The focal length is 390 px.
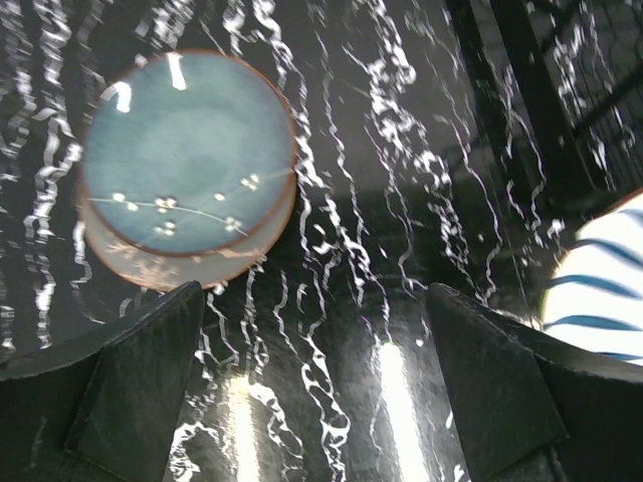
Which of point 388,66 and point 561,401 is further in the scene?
point 388,66

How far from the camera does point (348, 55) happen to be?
1.519 ft

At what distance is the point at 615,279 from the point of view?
20.5 centimetres

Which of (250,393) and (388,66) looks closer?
(250,393)

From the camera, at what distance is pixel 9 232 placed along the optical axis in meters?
0.410

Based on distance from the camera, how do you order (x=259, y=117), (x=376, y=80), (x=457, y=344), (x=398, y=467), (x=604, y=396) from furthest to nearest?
(x=376, y=80)
(x=259, y=117)
(x=398, y=467)
(x=457, y=344)
(x=604, y=396)

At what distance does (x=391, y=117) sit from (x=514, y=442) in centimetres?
40.3

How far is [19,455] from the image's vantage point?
0.061 meters

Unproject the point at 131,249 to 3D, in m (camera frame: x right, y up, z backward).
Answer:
(-0.185, -0.005, -0.377)

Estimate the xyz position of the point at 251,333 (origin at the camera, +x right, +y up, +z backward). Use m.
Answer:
(-0.069, -0.087, -0.381)

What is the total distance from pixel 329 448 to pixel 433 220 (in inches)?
9.60

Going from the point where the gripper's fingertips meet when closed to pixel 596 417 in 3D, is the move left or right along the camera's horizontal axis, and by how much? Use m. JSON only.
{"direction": "right", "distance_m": 0.044}

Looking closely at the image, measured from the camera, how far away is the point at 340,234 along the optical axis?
40.6 cm

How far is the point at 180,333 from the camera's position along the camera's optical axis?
0.124 meters

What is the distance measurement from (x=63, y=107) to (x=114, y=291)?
231 millimetres

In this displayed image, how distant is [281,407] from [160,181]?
0.251 meters

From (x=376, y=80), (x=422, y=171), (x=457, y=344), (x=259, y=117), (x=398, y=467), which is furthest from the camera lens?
(x=376, y=80)

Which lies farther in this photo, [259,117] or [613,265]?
[259,117]

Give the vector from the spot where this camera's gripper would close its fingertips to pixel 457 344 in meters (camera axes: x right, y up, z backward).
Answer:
(0.043, -0.011, 0.031)

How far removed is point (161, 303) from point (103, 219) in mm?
298

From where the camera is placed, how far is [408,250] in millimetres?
401

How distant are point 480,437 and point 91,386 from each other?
0.094 metres

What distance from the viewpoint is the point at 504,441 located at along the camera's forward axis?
0.293ft

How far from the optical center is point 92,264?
1.312 feet

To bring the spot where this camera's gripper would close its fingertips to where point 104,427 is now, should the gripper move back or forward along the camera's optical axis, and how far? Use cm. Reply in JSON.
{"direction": "back", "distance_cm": 6.9}

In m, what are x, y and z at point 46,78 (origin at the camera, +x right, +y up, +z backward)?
(-0.327, 0.197, -0.459)

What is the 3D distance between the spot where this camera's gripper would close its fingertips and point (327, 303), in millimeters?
242
